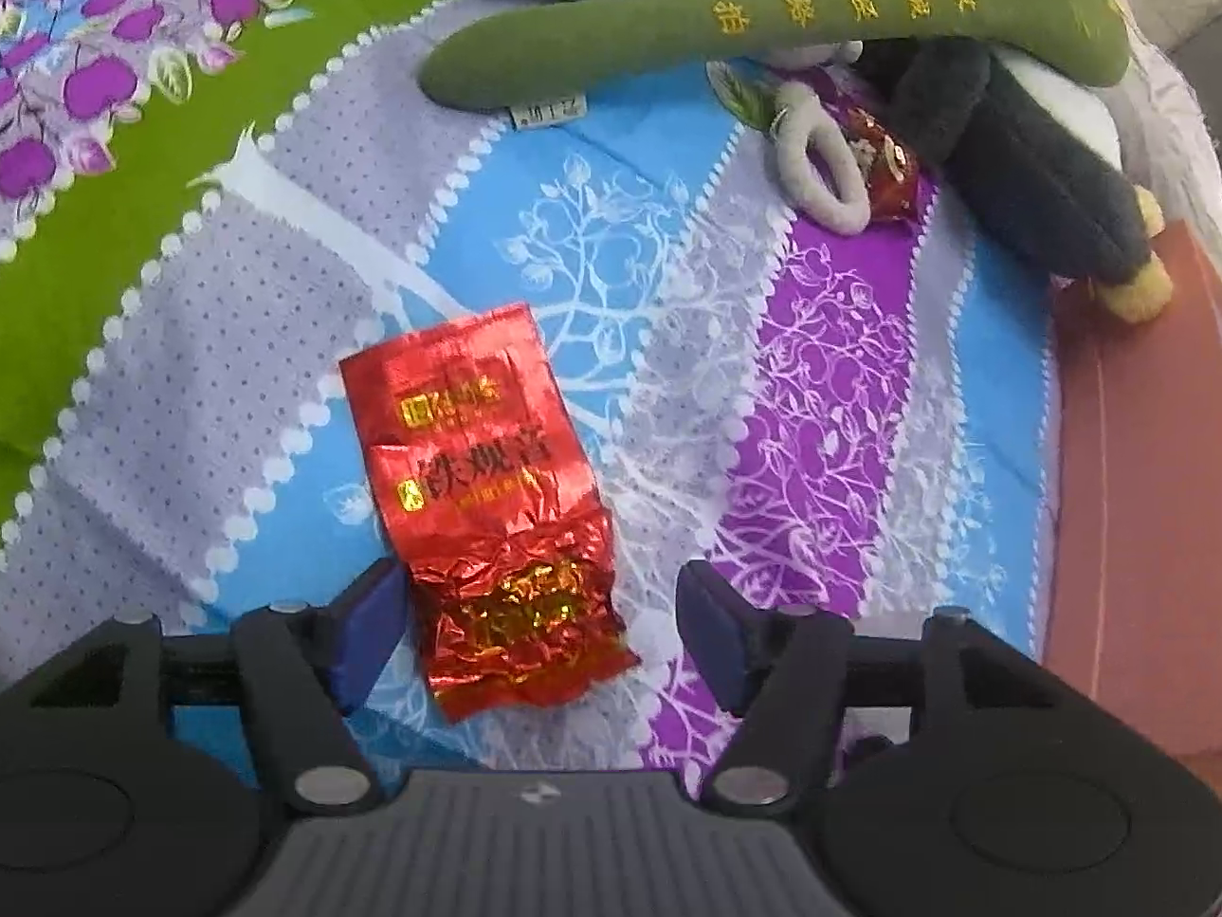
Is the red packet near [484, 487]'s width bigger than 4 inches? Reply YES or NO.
NO
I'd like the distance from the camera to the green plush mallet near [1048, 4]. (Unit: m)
Its depth is about 0.279 metres.
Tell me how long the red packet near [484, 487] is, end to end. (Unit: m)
Maybe 0.104 metres.
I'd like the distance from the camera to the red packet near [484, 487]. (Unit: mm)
That's 180 millimetres.
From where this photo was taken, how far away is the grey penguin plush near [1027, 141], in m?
I'd say 0.299 metres.
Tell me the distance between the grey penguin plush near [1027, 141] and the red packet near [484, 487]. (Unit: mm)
roughly 342 millimetres
